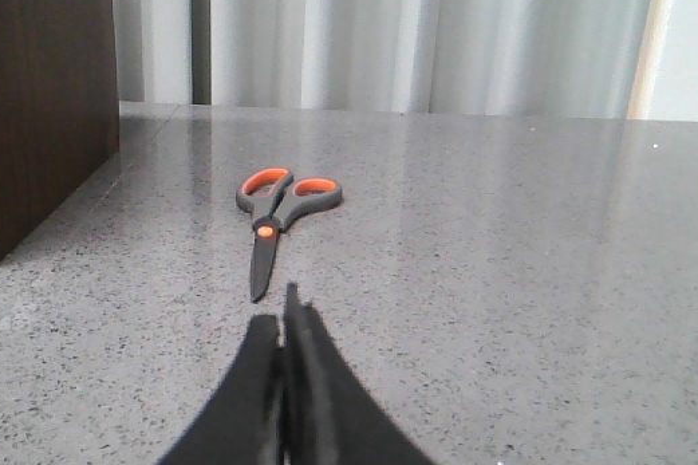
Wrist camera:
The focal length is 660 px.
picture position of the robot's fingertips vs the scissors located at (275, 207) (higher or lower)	Lower.
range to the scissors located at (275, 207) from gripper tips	35.6 cm.
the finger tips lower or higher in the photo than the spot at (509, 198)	Lower.
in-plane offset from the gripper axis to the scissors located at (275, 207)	Left: 0.6 cm, then down: 11.2 cm.
